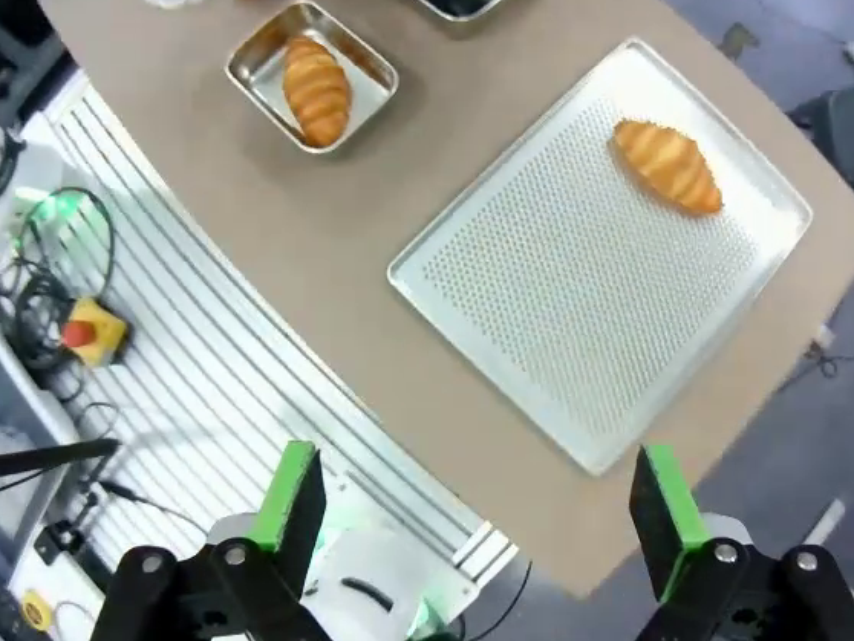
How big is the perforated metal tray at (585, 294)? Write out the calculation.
Real size ≈ 31.0 cm
Edge pixels: (508, 150), (710, 353)
Size in pixels = sqrt((710 - 508)^2 + (353 - 150)^2) = 286 px
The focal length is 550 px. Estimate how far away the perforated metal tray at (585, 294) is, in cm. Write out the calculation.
Distance from the camera = focal length * real size / size in pixels = 550 * 31.0 / 286 = 59.6 cm
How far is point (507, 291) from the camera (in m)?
0.571
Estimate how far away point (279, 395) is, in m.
0.688
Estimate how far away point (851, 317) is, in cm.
144.8
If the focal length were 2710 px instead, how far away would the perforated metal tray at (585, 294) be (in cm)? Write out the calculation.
Distance from the camera = focal length * real size / size in pixels = 2710 * 31.0 / 286 = 293.7 cm
